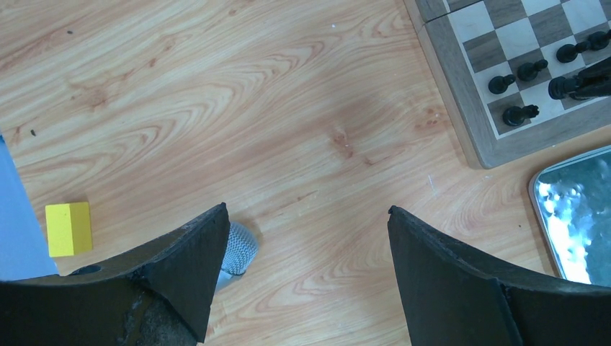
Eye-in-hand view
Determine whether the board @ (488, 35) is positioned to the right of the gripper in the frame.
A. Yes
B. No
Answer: A
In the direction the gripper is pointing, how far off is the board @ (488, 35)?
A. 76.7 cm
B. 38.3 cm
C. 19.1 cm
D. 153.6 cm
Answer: C
